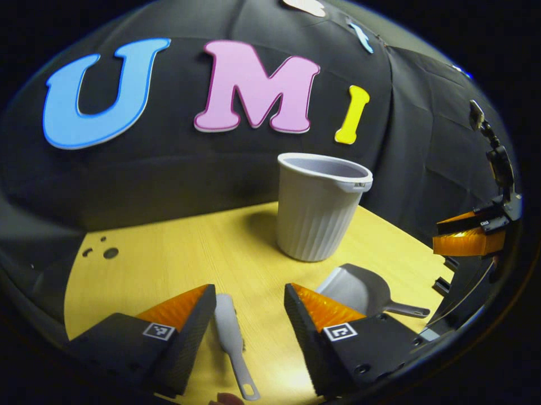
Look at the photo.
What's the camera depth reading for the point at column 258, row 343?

Approximately 21 cm.

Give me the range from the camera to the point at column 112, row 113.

Approximately 21 cm.

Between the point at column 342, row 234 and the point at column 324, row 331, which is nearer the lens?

The point at column 324, row 331.

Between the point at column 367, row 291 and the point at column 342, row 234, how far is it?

Approximately 17 cm.

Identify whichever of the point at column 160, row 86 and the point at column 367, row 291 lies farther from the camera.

The point at column 367, row 291.

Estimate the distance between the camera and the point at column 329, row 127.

Approximately 53 cm.

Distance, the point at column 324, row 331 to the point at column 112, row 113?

Approximately 46 cm.

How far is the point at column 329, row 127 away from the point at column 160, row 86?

Approximately 51 cm.

